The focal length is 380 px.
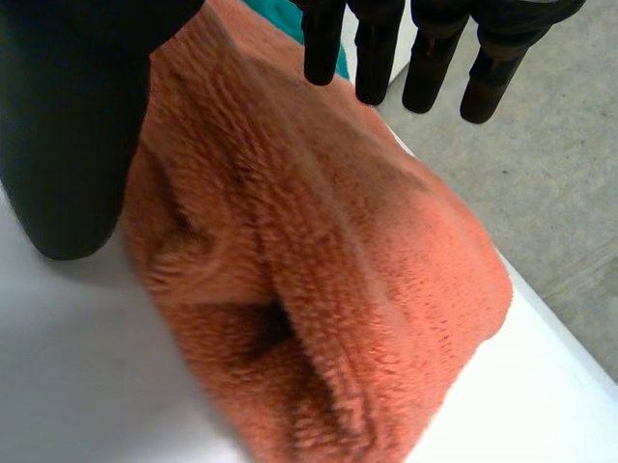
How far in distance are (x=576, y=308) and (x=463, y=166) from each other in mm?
317

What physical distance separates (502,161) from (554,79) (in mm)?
163

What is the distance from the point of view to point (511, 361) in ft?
0.88

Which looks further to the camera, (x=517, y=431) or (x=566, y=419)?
(x=566, y=419)

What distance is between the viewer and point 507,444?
179 millimetres

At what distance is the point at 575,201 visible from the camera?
23.98 inches

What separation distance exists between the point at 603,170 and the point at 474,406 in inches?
23.18

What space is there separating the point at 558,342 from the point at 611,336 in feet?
0.63

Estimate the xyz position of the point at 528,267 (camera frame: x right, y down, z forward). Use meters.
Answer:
(0.375, 0.066, 0.635)

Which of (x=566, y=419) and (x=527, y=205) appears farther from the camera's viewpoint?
(x=527, y=205)

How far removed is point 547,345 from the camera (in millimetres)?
380

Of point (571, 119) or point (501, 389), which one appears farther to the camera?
point (571, 119)

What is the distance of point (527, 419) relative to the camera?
8.47 inches

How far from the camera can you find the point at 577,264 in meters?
0.59

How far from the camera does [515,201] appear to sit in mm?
671

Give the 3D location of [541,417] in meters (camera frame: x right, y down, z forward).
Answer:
(0.144, 0.116, 0.231)

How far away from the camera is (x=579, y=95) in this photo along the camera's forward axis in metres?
0.63

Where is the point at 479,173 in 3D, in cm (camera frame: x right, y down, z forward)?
(33.3, -10.6, 72.6)

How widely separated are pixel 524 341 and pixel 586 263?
35.5 cm

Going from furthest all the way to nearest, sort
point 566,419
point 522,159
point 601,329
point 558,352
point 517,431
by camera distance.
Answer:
point 522,159, point 601,329, point 558,352, point 566,419, point 517,431

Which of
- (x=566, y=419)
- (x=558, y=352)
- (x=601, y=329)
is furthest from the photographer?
(x=601, y=329)

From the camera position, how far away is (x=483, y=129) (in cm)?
73.7

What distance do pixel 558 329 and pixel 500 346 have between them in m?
0.32
